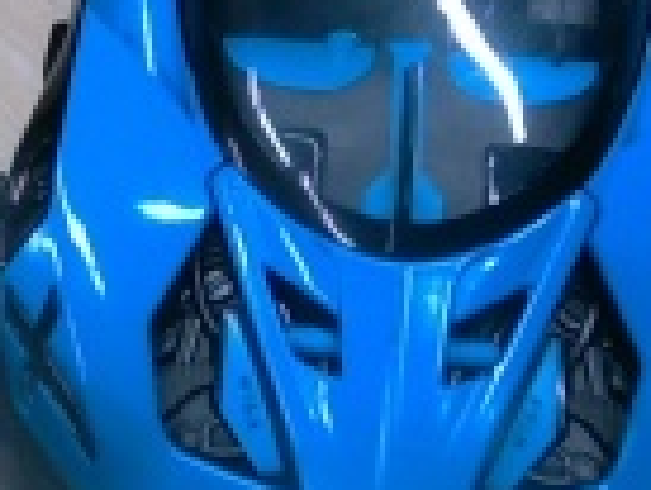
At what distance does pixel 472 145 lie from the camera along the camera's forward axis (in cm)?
7.6

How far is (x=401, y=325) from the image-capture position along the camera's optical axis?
7.2 cm

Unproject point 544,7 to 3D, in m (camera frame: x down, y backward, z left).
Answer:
(-0.019, -0.080, -0.017)

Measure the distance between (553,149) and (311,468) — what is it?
1.18 inches

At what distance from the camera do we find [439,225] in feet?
0.244

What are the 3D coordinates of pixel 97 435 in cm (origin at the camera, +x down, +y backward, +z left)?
(1.3, -7.4, 1.6)

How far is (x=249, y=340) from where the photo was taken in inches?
2.87

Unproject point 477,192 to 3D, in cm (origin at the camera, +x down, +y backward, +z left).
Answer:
(-0.4, -7.5, -1.1)

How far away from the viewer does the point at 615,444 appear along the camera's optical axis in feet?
0.243

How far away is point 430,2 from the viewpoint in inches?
3.34

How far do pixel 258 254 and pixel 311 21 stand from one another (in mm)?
26

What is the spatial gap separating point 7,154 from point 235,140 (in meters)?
0.046

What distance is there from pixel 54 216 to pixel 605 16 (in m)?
0.045

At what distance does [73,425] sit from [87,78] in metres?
0.027

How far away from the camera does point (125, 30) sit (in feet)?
0.287

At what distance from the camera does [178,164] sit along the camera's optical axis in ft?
0.260

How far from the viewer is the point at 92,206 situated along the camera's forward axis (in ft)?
0.250
